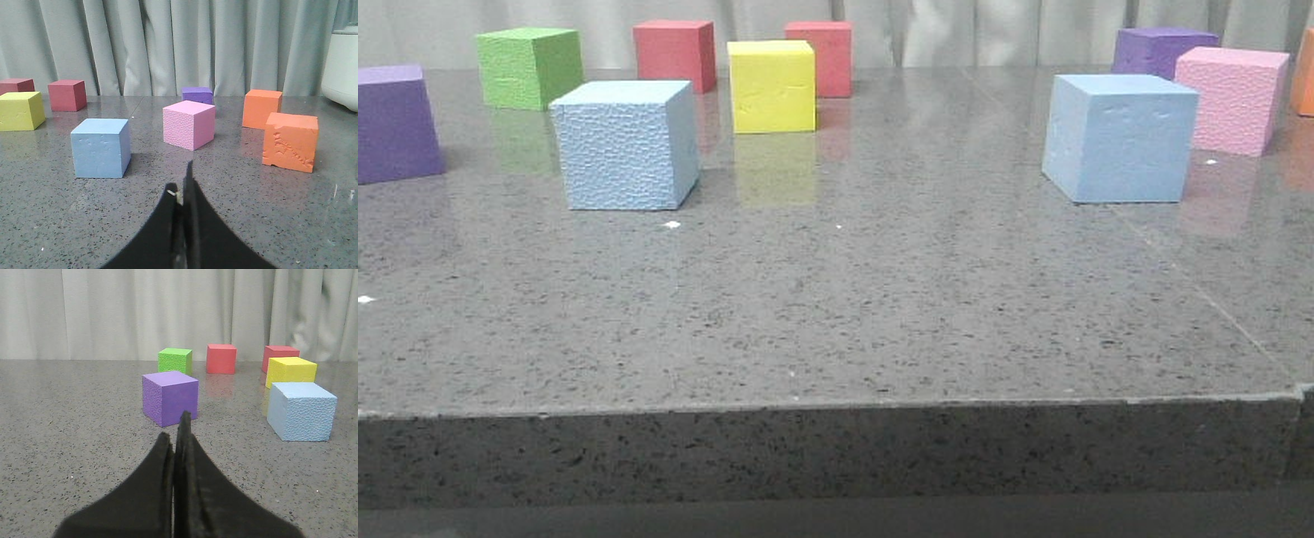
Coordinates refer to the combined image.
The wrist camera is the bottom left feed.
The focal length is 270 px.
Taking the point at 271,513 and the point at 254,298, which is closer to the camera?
the point at 271,513

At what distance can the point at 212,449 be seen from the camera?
12.61 inches

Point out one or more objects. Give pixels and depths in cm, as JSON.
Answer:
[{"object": "purple cube", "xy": [171, 397], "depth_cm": 36.5}]

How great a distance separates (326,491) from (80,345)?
0.653 meters

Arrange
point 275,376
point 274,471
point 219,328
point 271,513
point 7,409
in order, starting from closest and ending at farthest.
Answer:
1. point 271,513
2. point 274,471
3. point 7,409
4. point 275,376
5. point 219,328

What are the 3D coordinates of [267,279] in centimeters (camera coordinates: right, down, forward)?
(23.0, -29.0, 72.2)

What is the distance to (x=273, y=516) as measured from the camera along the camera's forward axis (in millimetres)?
60

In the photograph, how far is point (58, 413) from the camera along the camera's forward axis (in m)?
0.412

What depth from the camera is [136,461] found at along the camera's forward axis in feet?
0.972

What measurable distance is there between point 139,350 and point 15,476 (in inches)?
20.57

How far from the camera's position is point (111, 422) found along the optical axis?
38.3 cm

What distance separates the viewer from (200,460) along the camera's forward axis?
3.52 inches

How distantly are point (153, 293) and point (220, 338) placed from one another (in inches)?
8.53

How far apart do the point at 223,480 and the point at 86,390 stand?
46.8 centimetres

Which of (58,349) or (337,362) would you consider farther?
(337,362)

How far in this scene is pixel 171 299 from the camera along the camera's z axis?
711 millimetres

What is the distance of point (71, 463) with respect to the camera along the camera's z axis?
28.9cm

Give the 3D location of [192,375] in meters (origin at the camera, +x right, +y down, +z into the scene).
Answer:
(0.029, -0.035, 0.625)
